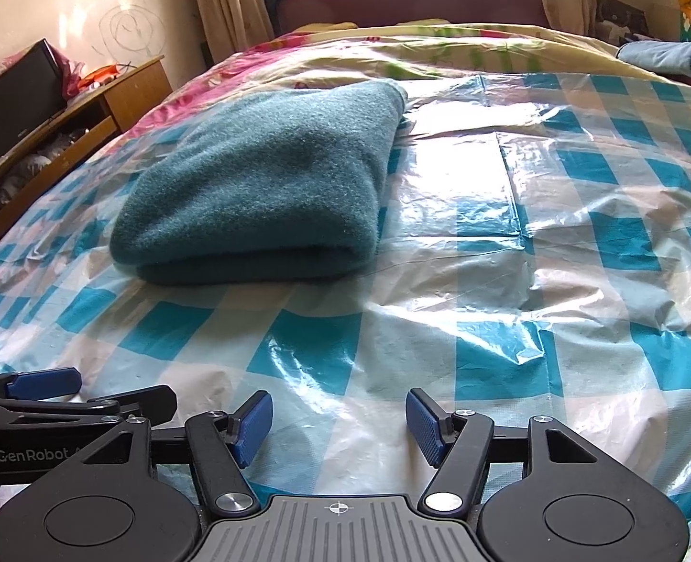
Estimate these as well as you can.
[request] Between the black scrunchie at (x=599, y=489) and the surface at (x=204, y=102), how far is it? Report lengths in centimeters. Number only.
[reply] Black scrunchie not found
[request] Point to any cloth, then give the depth in centimeters.
[reply] (x=262, y=182), 24.3 cm
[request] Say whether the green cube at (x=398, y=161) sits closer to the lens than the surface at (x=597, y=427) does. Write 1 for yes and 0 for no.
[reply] Not visible
